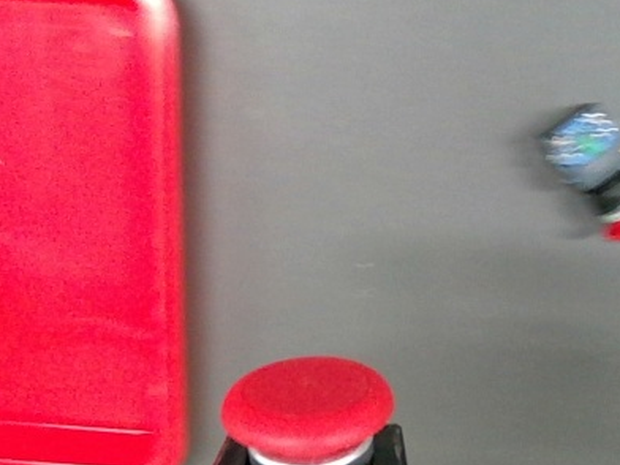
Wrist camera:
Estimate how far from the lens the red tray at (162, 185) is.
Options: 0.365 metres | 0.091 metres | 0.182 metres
0.365 metres
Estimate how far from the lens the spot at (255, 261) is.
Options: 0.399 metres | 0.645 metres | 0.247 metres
0.399 metres
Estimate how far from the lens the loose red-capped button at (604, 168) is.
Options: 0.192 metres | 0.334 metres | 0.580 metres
0.334 metres
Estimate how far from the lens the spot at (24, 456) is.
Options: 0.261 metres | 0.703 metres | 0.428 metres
0.428 metres
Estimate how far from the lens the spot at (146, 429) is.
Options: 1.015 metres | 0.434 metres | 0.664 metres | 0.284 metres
0.434 metres
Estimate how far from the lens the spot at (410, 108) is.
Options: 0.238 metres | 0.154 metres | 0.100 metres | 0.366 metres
0.366 metres
